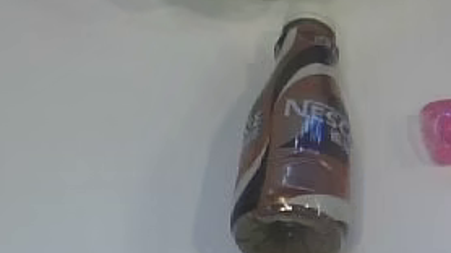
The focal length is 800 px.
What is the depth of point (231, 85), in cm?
48.2
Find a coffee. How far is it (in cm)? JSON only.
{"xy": [294, 145], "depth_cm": 39.0}
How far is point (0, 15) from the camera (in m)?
0.498
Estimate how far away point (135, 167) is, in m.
0.442
